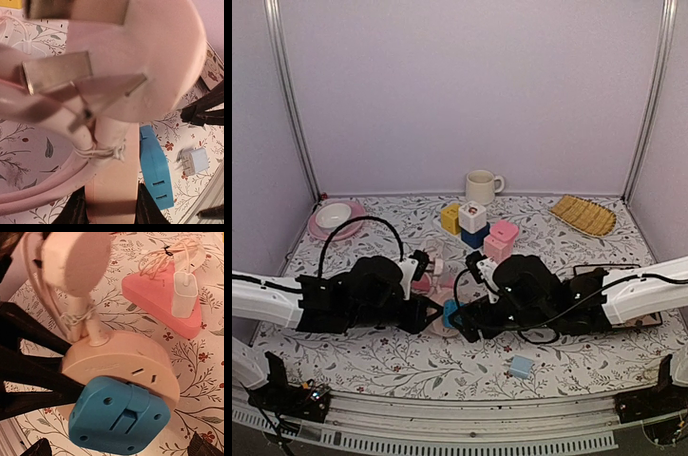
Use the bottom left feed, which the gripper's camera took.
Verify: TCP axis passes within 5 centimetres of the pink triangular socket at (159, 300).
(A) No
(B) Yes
(A)

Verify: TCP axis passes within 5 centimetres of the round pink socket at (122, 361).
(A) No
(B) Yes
(B)

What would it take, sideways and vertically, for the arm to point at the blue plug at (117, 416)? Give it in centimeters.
Left 0.2 centimetres, up 0.6 centimetres

